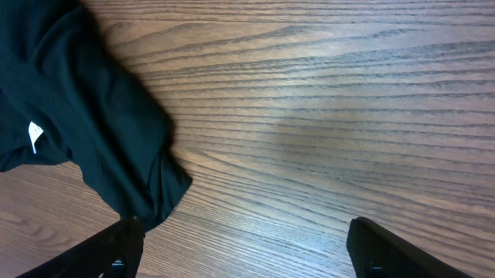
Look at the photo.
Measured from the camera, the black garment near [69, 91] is 23.6 cm away.
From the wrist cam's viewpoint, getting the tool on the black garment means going up.
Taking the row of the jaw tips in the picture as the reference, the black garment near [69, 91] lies above it.
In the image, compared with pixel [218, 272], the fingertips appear higher.
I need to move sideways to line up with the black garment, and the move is 16.7 cm left.
